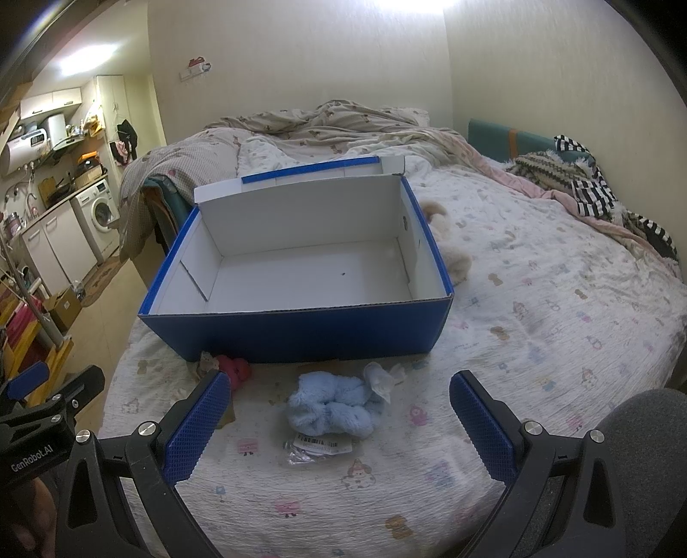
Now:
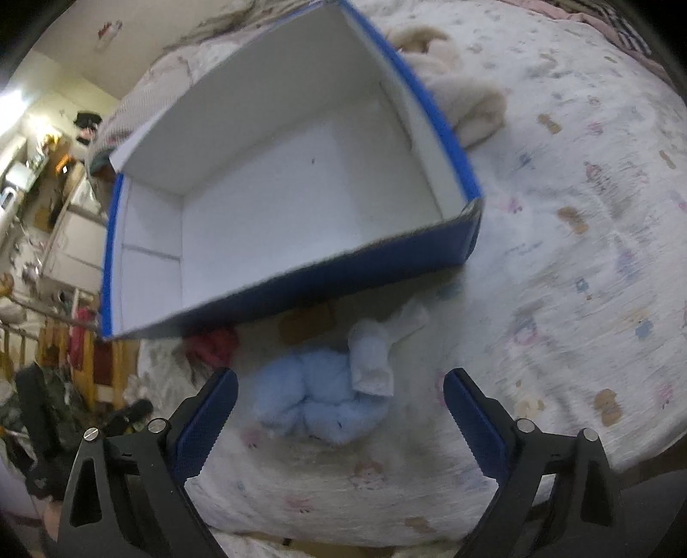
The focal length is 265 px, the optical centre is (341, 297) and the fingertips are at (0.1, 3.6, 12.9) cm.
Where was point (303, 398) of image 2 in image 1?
[332, 397]
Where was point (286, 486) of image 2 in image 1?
[278, 489]
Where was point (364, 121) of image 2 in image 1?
[382, 258]
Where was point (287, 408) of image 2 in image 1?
[321, 400]
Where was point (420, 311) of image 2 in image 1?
[402, 371]
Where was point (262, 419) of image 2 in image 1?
[304, 400]
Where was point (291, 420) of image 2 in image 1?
[321, 411]
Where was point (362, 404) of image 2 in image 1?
[368, 411]
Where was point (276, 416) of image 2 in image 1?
[314, 402]
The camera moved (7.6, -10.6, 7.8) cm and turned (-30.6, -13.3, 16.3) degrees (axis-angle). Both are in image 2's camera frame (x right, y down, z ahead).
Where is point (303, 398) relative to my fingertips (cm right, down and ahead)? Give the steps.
Same point in image 1: (332, 397)
Lens distortion: small
Corrected for the turn = (332, 397) rotated by (30.6, 13.3, -16.3) degrees = (402, 242)
Shift in y = 242 - 398 = -156 px
Pixels from centre = 242 - 297 = -55 px
Depth = (focal length × move down - pixels from centre × move ahead) / shift = (265 × (-10.6) - (-55) × 7.8) / (-156) = (-2809 - (-429)) / (-156) = -2380 / (-156) = 15.3 cm
Right of the camera ≈ -2.4 cm
Down from the camera ≈ 6.2 cm
From the fingertips = (right, down, depth) - fingertips = (-2.4, 6.2, 15.3) - (0.1, 3.6, 12.9) = (-2.5, 2.6, 2.4) cm
Would closing now pinch that exact spot? no
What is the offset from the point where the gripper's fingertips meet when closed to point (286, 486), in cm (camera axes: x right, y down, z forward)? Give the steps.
Same point in image 1: (278, 489)
Lens distortion: large, but it has little effect on this depth
Corrected for the turn = (278, 489) rotated by (30.6, 13.3, -16.3) degrees = (374, 322)
Shift in y = 322 - 486 = -164 px
Pixels from centre = 322 - 297 = 25 px
Depth = (focal length × move down - pixels from centre × move ahead) / shift = (265 × (-10.6) - 25 × 7.8) / (-164) = (-2809 - 195) / (-164) = -3004 / (-164) = 18.3 cm
Right of the camera ≈ -4.8 cm
Down from the camera ≈ 16.3 cm
From the fingertips = (right, down, depth) - fingertips = (-4.8, 16.3, 18.3) - (0.1, 3.6, 12.9) = (-4.9, 12.7, 5.4) cm
Would closing now pinch that exact spot? no
